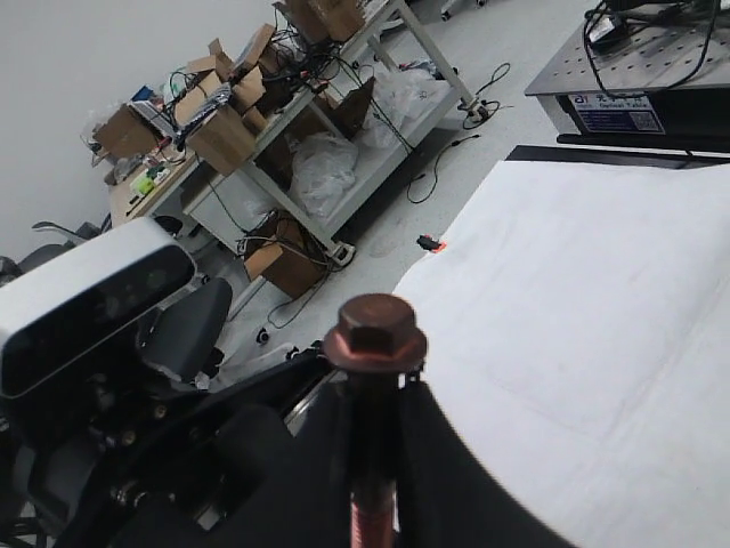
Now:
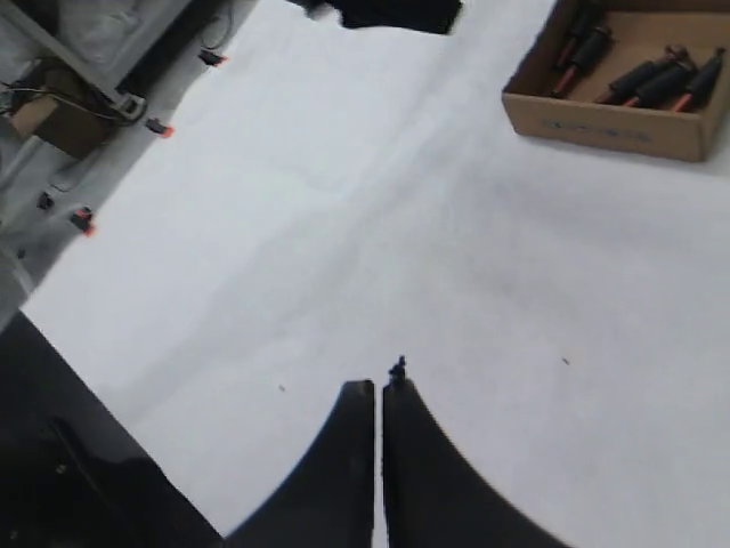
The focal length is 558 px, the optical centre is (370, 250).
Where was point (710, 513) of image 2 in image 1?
out of view
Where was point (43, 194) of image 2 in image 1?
[262, 329]
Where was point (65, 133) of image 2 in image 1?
[286, 275]
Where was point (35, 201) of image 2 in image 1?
[255, 336]
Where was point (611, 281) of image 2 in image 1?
out of view
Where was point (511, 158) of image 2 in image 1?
out of view
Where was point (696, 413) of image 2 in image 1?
out of view
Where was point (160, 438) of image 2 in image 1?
out of view
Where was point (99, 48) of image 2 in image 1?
[322, 203]
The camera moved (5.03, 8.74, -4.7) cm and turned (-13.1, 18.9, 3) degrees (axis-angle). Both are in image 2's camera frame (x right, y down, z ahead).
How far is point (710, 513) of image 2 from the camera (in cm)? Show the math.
Match in image 1: out of view, so can't triangulate
Depth by eye ≈ 31.9 cm
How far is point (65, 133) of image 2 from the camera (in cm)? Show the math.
Match in image 1: (286, 275)
Lens distortion: small
Without the rotation = (286, 275) rotated by (13.1, -18.9, -3) degrees = (74, 151)
Disparity in y = 151 - 133 = 18 px
Pixels from centre = 151 - 250 = -99 px
Depth = (focal length * move down - pixels from centre * move ahead) / disparity = (558 * 8.74 - (-99) * (-4.7)) / 18 = (4876.92 - 465.3) / 18 = 4411.62 / 18 = 245.1 cm
